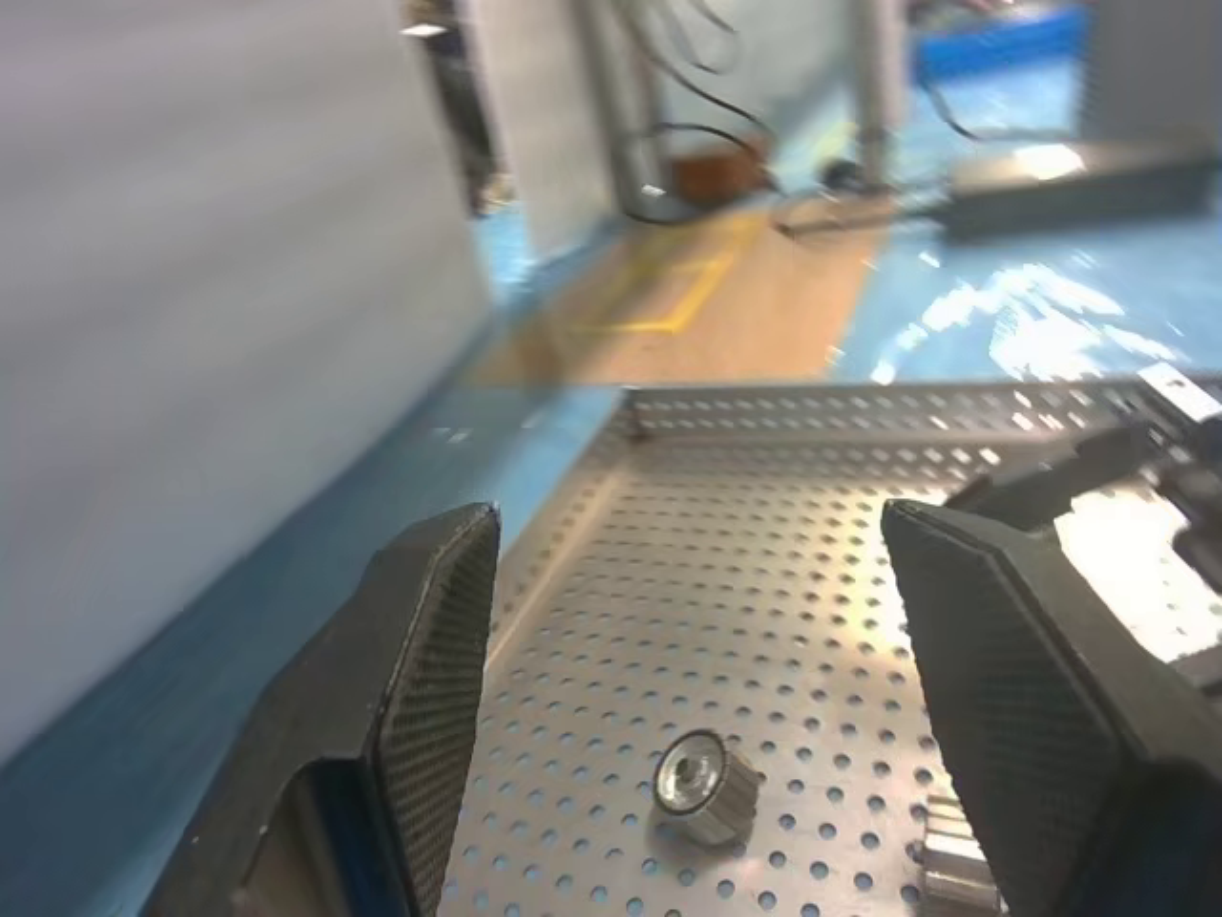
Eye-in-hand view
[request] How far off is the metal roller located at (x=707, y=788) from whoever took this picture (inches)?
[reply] 10.6 inches
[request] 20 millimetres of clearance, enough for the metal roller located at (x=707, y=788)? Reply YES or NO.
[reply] NO
